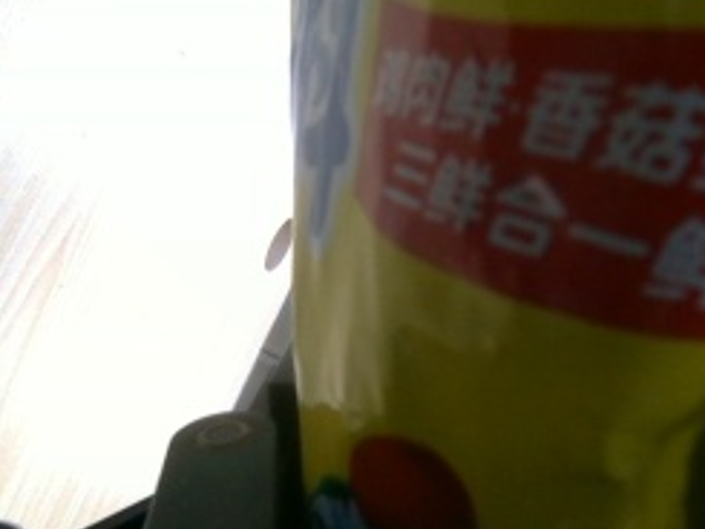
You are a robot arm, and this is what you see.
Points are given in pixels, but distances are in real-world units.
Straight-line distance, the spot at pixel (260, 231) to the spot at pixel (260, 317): 0.141 m.
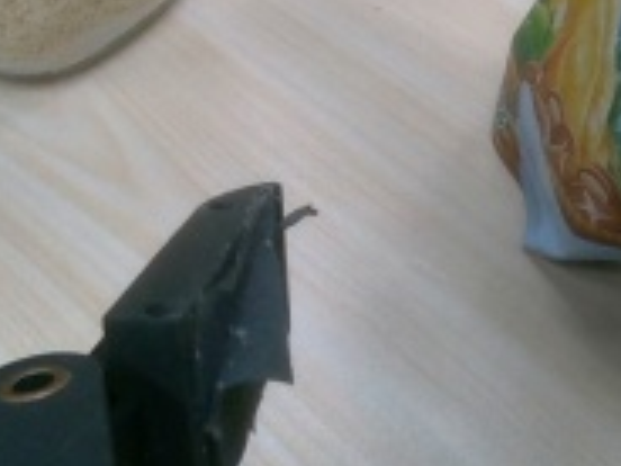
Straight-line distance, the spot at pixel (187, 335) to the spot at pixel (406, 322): 0.102 m.
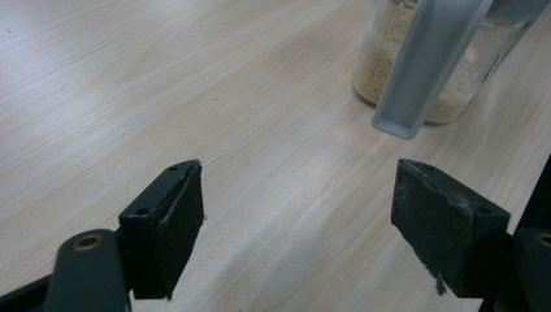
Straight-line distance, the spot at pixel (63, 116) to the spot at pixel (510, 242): 0.232 m.
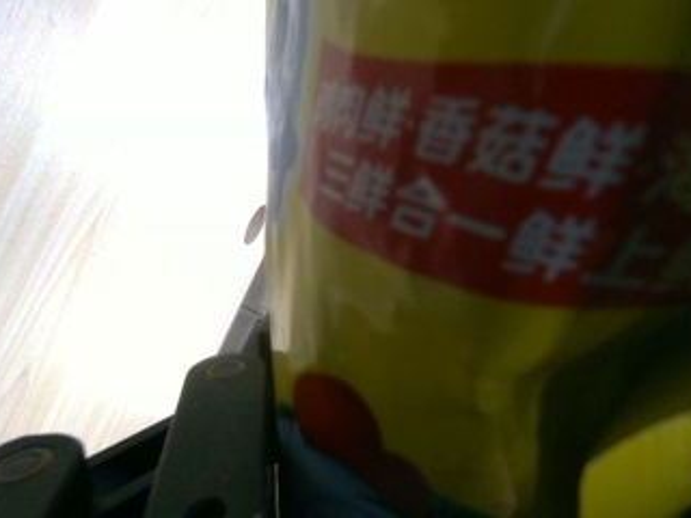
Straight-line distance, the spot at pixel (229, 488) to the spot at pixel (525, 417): 0.037 m.
